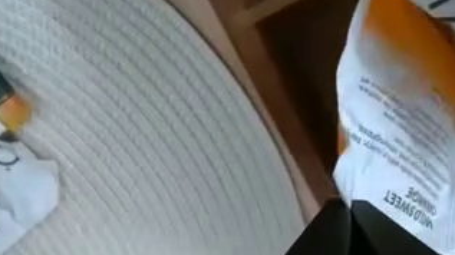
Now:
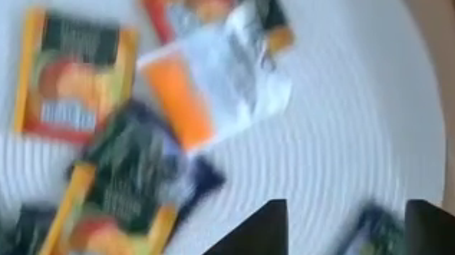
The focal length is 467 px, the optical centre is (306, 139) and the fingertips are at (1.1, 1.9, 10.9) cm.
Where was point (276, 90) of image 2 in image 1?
[32, 186]
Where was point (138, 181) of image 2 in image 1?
out of view
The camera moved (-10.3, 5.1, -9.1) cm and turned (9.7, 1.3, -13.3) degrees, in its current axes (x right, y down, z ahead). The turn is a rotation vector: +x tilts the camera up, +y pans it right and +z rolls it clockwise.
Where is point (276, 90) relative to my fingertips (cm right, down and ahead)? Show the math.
Same point in image 1: (32, 186)
Lens distortion: small
Corrected for the turn = (32, 186) rotated by (-9.7, -1.3, 13.3) degrees = (-1, 200)
Disparity in x = -1 - 276 = -277 px
Pixels from centre = -1 - 306 = -307 px
Depth = (focal length * move right - pixels from centre * move ahead) / disparity = (467 * (-10.3) - (-307) * (-9.1)) / (-277) = (-4810.1 - 2793.7) / (-277) = -7603.8 / (-277) = 27.5 cm
Right of the camera = (x - centre x) * depth / focal length = (276 - 306) * 27.5 / 467 = -1.8 cm
Down from the camera = (y - centre y) * depth / focal length = (90 - 139) * 27.5 / 467 = -2.9 cm
From the fingertips = (right, down, depth) - fingertips = (-1.8, -2.9, 27.5) - (1.1, 1.9, 10.9) = (-2.9, -4.8, 16.6) cm
Would the fingertips close on that exact spot? no
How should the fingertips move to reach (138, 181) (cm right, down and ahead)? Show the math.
Same point in image 1: out of view, so can't triangulate
Depth ≈ 27.8 cm
Right of the camera = (x - centre x) * depth / focal length = (138 - 306) * 27.8 / 467 = -10.0 cm
Down from the camera = (y - centre y) * depth / focal length = (181 - 139) * 27.8 / 467 = 2.5 cm
From the fingertips = (right, down, depth) - fingertips = (-10.0, 2.5, 27.8) - (1.1, 1.9, 10.9) = (-11.1, 0.6, 16.9) cm
Would the fingertips close on that exact spot? no
